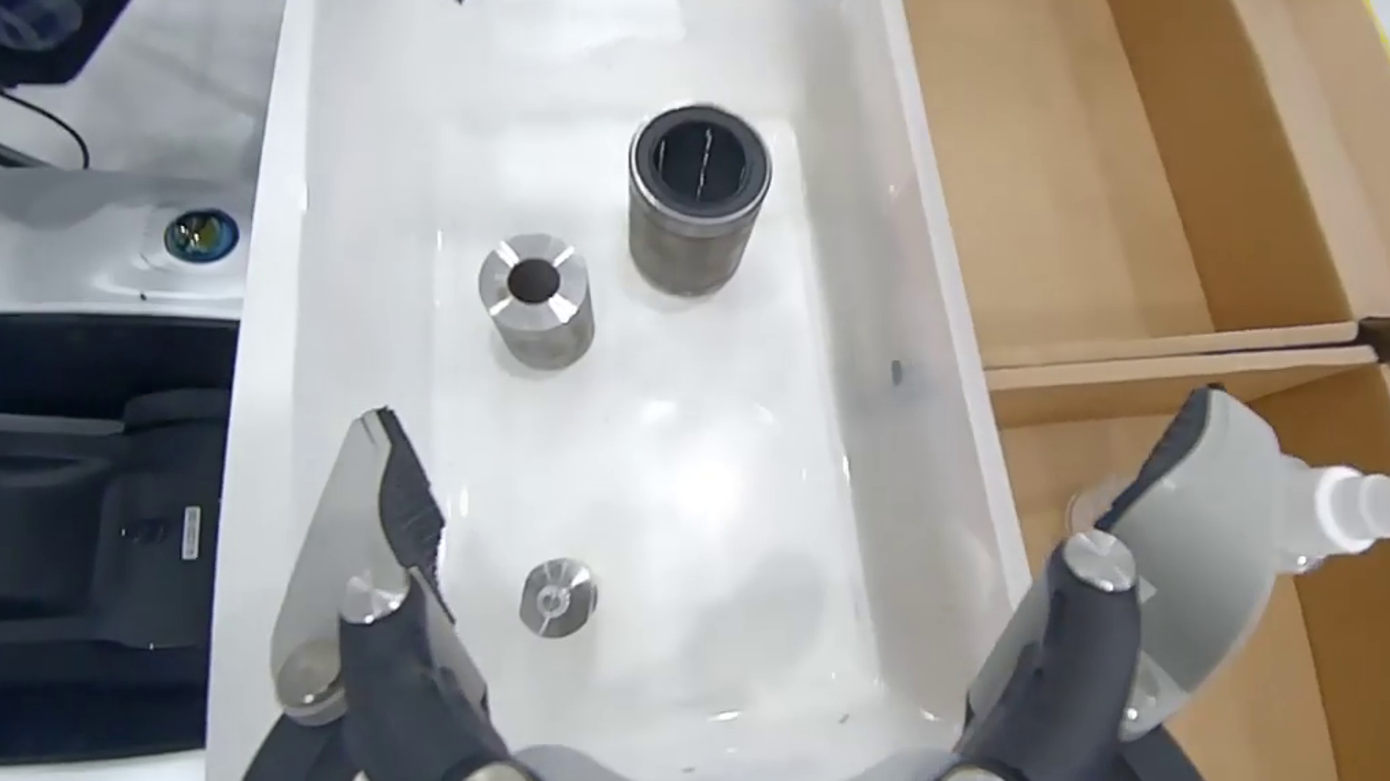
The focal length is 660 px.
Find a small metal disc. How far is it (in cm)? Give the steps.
Location: (559, 599)
Edges: (558, 559), (558, 639)
Size in the image = 639 − 559 = 80 px
True size ≈ 2.5 cm
Distance from the camera = focal length × true size / size in the image = 660 × 2.5 / 80 = 20.6 cm
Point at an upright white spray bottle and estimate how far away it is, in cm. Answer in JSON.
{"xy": [1349, 504], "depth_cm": 18.1}
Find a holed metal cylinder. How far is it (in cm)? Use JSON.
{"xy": [538, 303], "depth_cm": 24.6}
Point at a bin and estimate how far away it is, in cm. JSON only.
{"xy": [930, 244], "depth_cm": 21.3}
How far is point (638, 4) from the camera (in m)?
0.252
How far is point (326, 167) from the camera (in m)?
0.196
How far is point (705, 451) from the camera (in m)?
0.277
